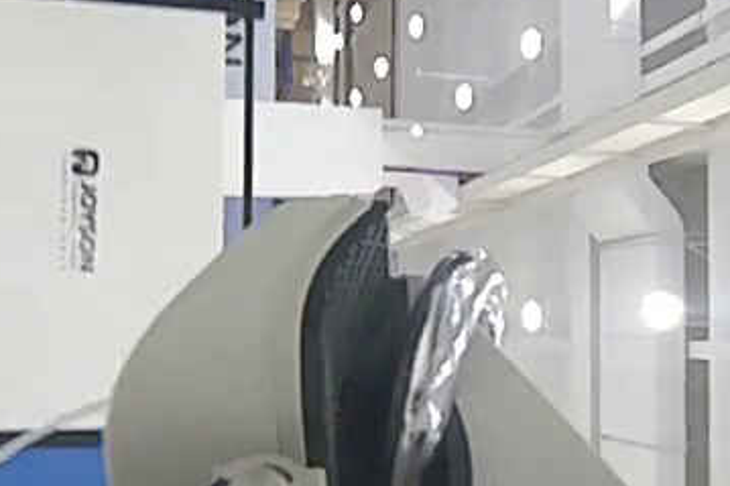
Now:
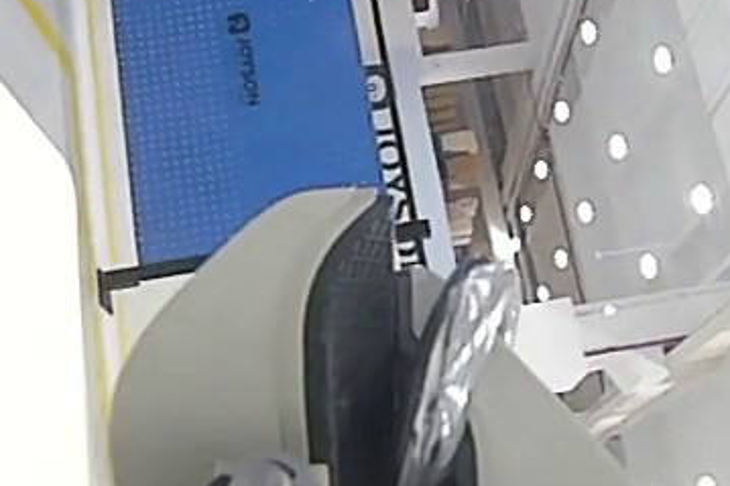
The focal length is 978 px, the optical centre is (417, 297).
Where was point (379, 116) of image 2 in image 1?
out of view
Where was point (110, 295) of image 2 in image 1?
out of view
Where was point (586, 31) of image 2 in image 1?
out of view
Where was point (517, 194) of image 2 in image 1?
out of view
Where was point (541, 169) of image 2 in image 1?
out of view
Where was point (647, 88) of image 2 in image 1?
out of view
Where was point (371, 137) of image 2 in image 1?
out of view
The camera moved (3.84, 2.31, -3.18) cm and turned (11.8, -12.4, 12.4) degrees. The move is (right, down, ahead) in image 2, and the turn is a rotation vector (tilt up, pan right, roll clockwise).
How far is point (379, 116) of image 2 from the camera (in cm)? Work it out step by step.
In image 1: out of view, so can't triangulate
Depth ≈ 364.1 cm
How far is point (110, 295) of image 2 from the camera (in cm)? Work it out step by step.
In image 1: out of view, so can't triangulate
Depth ≈ 345.1 cm
